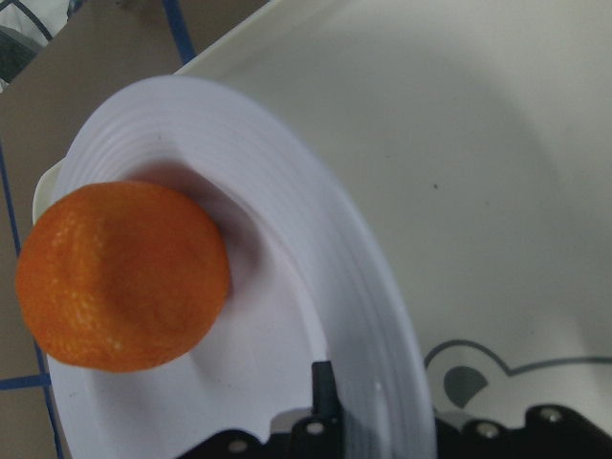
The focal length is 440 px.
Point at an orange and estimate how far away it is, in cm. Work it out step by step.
Pixel: (121, 279)
Opposite edges: (122, 182), (122, 371)
Size in pixels = 371 - 182 = 189 px
Physical size ~ 6.5 cm
Depth = focal length * physical size / size in pixels = 440 * 6.5 / 189 = 15.1 cm
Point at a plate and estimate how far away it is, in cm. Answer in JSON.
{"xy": [316, 295], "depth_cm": 12.6}
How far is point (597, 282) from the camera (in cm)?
13.8
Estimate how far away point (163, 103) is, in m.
0.147
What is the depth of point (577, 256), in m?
0.141
